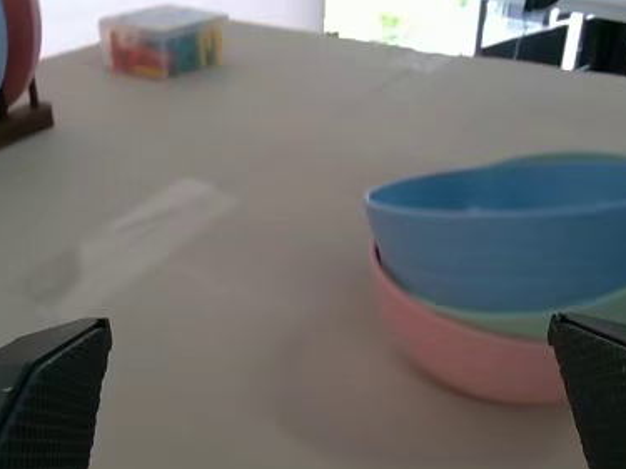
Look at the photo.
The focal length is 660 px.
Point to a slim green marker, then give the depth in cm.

I can't find the slim green marker in this picture.

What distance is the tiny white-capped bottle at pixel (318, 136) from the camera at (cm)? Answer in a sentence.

I don't see any tiny white-capped bottle in this image.

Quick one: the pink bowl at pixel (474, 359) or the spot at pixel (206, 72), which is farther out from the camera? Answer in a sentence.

Between the spot at pixel (206, 72) and the pink bowl at pixel (474, 359), the object deeper in the scene is the spot at pixel (206, 72).

